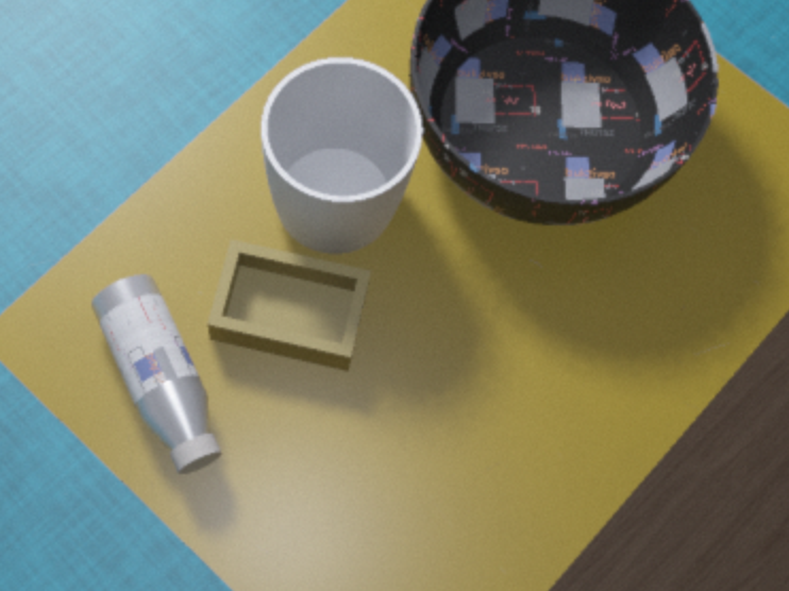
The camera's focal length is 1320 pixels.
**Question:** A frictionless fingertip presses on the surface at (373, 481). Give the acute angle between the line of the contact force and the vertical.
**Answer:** about 0 deg

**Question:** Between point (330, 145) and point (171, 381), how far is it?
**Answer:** about 215 millimetres

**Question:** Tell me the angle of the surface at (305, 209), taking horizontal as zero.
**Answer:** about 87 deg

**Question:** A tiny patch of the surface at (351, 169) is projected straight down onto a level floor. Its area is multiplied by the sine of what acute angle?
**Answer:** about 90 deg

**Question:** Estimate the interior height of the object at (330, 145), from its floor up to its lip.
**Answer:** about 105 millimetres

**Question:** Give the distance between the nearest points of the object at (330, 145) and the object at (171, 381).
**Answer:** about 94 millimetres

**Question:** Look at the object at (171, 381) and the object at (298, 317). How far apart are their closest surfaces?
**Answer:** about 18 millimetres

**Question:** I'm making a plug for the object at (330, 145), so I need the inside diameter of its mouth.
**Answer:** about 94 millimetres

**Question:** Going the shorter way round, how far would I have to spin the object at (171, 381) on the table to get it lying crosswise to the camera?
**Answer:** about 63 deg

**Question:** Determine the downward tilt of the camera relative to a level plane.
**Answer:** about 69 deg

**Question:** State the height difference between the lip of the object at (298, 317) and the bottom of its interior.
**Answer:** about 24 millimetres

